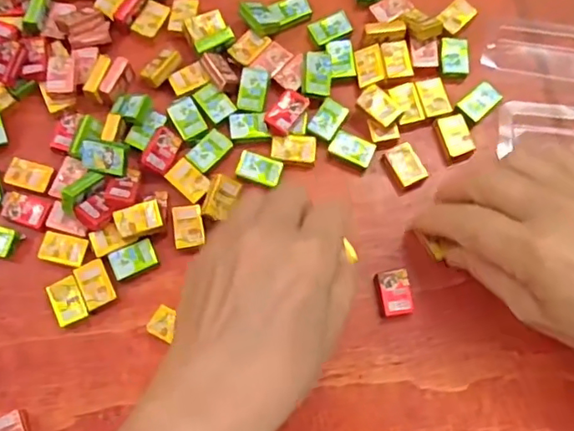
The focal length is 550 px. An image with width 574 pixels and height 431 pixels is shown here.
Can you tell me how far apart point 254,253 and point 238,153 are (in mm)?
114

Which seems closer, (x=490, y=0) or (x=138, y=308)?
(x=138, y=308)

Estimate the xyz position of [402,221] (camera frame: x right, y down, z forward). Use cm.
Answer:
(6.8, 0.4, 32.6)

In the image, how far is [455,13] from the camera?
355 millimetres

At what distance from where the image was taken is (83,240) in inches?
12.23

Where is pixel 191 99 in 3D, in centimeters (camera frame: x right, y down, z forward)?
(-5.8, -7.1, 33.8)

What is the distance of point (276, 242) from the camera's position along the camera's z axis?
0.757 feet

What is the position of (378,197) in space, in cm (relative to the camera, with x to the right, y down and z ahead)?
(5.5, -1.0, 32.8)

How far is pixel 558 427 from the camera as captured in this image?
290 mm

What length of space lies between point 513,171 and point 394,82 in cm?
10.5

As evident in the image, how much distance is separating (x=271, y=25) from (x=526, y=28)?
0.529 feet

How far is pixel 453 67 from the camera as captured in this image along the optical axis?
34.5cm

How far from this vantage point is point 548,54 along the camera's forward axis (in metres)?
0.35

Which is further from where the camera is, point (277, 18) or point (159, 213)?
point (277, 18)

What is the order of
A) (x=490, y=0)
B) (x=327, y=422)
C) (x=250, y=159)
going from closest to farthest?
(x=327, y=422) → (x=250, y=159) → (x=490, y=0)

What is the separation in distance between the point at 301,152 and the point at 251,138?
1.22 inches

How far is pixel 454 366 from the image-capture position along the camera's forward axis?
11.76 inches

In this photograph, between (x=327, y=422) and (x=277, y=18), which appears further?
(x=277, y=18)

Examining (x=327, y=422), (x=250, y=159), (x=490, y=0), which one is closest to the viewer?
(x=327, y=422)

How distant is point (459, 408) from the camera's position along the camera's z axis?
0.29m

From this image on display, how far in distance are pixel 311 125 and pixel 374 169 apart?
0.152 feet

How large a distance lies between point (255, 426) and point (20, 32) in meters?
0.28

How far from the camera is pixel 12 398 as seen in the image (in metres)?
0.29
